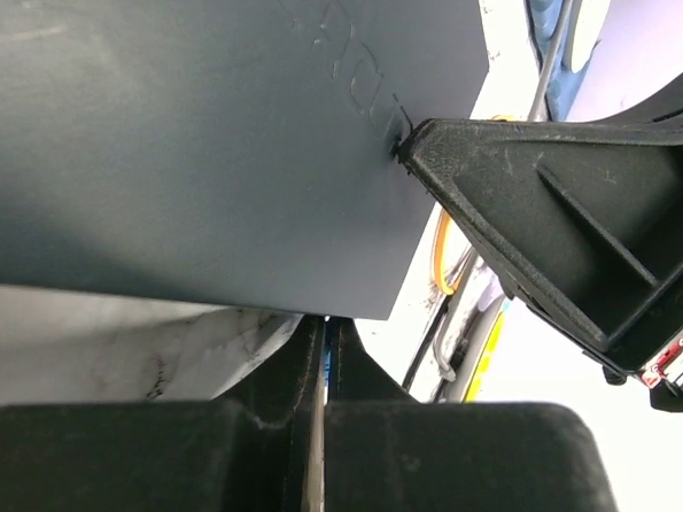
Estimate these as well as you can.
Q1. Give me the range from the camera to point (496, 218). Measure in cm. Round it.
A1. 12 centimeters.

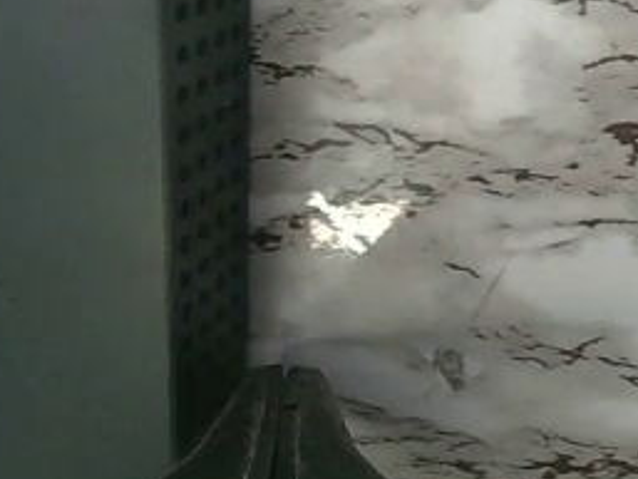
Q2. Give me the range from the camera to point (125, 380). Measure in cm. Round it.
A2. 13 centimeters.

